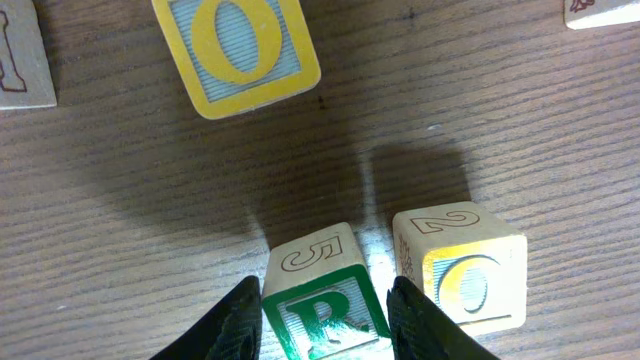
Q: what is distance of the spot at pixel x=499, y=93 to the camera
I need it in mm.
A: 108 mm.
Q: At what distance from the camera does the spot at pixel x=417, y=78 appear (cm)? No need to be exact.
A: 10 cm.
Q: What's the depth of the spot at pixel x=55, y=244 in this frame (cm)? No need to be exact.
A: 11 cm.
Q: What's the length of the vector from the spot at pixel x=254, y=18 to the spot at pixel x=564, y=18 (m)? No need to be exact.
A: 0.10 m.
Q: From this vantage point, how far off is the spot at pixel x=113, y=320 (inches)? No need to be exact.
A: 5 in.
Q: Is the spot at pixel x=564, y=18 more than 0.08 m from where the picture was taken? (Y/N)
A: Y.
